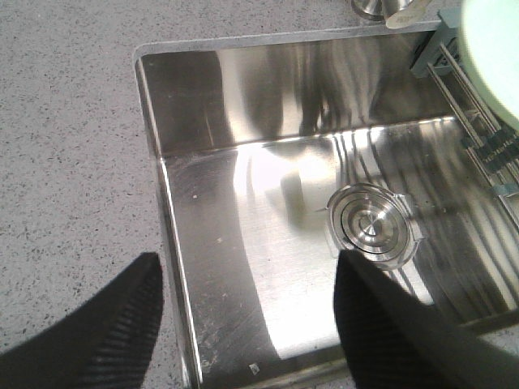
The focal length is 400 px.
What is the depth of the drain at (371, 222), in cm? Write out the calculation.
Actual size ~ 13.9 cm
Opposite edges: (328, 202), (417, 243)
Size in the image = sqrt((417 - 328)**2 + (243 - 202)**2) = 98 px
Depth = focal length * actual size / size in the image = 400 * 13.9 / 98 = 56.7 cm
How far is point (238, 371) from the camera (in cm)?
46.2
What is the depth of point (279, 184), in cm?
59.6
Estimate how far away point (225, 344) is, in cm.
47.4
